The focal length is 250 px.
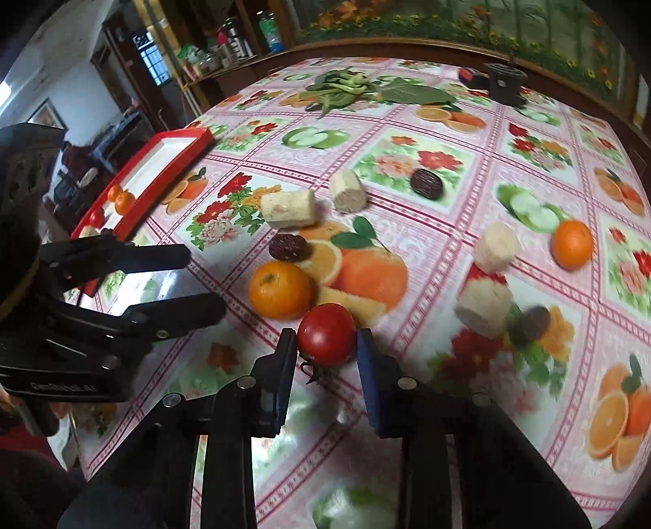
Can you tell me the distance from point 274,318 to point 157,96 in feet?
13.539

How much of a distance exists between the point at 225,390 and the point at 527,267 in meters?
0.182

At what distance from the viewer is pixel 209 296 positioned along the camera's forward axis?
0.116 metres

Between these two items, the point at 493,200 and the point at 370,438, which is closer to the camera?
the point at 370,438

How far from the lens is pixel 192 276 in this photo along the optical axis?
188 mm

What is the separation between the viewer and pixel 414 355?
4.79 inches

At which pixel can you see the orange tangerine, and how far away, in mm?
[279, 289], 129 mm

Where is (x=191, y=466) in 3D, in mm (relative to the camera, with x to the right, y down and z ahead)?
(-39, 57, 49)

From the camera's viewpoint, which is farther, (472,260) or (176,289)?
(176,289)

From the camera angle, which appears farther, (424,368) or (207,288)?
(207,288)

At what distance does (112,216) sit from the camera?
0.303m

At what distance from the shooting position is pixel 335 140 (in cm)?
23.9

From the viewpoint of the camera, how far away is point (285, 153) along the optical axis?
24.8 centimetres

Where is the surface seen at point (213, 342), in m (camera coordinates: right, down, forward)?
(-0.074, 0.047, 0.153)

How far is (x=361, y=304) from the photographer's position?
14.5 cm

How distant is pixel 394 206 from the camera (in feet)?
0.576

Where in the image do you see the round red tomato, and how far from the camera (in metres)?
(326,339), 0.110 metres

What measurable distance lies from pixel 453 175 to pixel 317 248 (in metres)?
0.132

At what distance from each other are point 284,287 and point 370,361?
2.36 inches
